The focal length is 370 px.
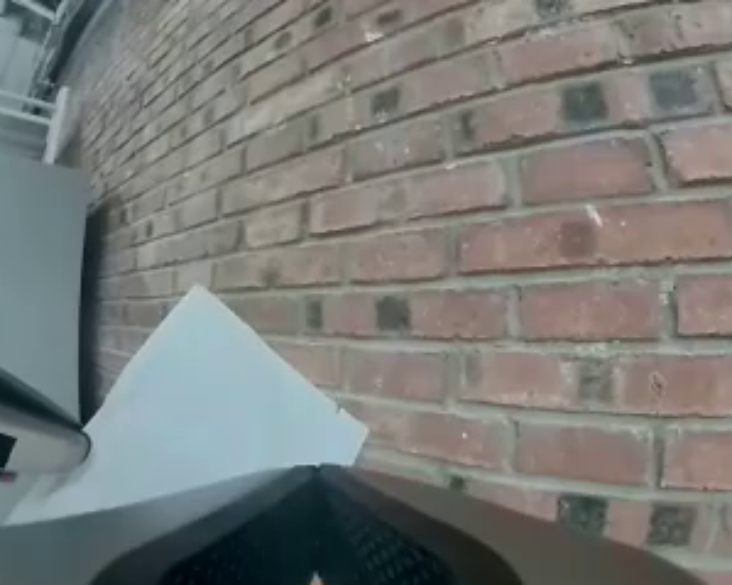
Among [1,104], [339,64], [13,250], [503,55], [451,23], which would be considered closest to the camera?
[503,55]

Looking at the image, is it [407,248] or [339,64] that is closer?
[407,248]

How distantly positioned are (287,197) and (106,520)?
444mm

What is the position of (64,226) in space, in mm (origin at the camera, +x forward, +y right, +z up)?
(702, -705, 159)

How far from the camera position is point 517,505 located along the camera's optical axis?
0.968 feet

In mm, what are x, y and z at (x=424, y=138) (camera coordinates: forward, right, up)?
(366, 62, 159)

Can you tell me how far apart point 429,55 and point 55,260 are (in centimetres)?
86.7

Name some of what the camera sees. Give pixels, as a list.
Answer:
- white sheet [182, 405]

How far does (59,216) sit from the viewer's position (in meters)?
0.692

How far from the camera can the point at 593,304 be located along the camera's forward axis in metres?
0.279

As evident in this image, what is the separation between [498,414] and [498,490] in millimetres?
70

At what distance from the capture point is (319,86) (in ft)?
1.470

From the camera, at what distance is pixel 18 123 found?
973 mm

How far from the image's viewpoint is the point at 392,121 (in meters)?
0.387

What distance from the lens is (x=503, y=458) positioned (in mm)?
307

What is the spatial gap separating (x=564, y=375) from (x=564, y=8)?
1.125 ft

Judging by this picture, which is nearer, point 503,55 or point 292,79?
point 503,55

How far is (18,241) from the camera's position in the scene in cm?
60.5
